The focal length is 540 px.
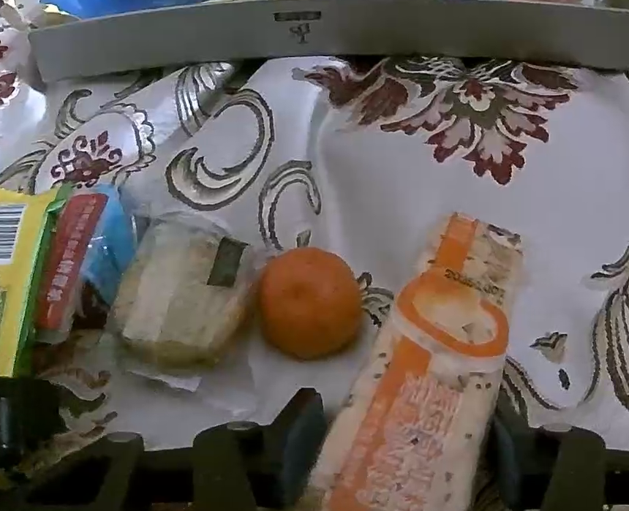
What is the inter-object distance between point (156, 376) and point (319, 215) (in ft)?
0.305

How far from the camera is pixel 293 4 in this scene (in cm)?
25.1

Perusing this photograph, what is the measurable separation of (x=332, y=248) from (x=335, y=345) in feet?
0.165

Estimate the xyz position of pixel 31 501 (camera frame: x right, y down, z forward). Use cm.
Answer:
(-4.4, 3.5, 6.8)

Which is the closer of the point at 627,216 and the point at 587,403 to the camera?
the point at 587,403

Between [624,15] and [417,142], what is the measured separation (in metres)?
0.137

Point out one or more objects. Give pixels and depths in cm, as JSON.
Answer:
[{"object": "grey tray", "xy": [336, 39], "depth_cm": 26.5}]

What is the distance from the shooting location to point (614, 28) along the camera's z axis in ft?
0.772

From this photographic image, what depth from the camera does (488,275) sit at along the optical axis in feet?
0.471

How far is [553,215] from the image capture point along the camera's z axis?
0.207 meters

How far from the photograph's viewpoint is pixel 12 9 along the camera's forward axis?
12.35 inches

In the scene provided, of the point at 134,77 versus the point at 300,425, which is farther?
the point at 134,77

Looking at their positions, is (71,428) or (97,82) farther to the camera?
(97,82)

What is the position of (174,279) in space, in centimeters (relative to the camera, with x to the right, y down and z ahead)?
(-4.8, 0.8, 18.4)

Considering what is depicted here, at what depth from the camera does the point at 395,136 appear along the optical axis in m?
0.231

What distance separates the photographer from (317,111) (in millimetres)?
248

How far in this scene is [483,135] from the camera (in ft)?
0.726

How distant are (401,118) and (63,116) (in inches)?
7.84
